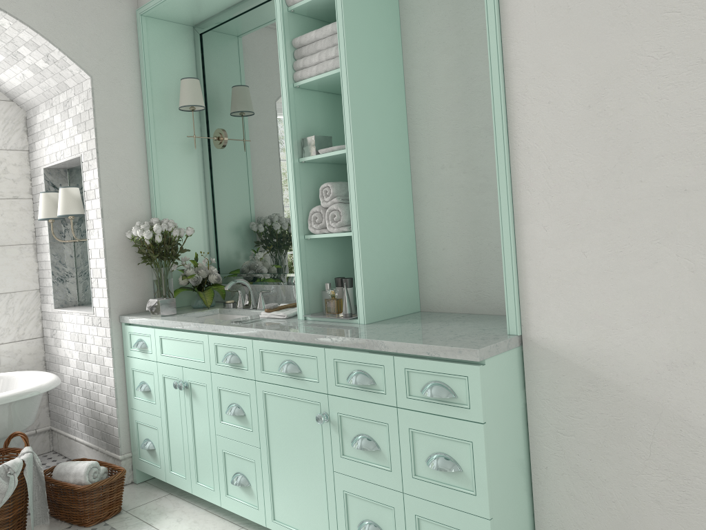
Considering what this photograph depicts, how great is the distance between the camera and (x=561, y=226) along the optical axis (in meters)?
2.28

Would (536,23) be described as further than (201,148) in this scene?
No

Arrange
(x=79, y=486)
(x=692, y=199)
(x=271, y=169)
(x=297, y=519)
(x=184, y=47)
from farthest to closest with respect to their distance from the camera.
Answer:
(x=184, y=47) → (x=271, y=169) → (x=79, y=486) → (x=297, y=519) → (x=692, y=199)

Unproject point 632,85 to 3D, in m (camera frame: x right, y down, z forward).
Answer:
(0.95, -0.52, 2.08)

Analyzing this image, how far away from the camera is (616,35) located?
6.90 ft

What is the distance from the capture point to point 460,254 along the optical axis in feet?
10.1

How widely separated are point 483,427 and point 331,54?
1.92 meters

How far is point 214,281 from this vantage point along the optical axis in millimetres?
4227

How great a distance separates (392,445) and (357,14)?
203 centimetres

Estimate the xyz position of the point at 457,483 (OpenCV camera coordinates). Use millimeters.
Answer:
(395, 923, 2312)

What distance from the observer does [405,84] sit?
3264 millimetres

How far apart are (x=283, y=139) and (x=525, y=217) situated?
2.03 metres

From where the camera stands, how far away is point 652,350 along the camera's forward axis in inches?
82.1

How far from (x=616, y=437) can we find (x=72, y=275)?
414cm

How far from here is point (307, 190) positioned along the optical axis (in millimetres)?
3335

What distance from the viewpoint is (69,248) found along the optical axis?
4817 mm

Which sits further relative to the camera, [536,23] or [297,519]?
[297,519]

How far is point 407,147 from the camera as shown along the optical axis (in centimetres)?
326

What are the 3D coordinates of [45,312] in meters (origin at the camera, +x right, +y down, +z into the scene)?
(-2.45, 0.58, 4.87)

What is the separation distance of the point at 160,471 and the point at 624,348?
298cm

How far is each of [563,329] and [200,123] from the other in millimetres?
3237

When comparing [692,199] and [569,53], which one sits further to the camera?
[569,53]

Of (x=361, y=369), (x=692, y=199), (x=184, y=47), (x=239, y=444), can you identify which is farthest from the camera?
(x=184, y=47)
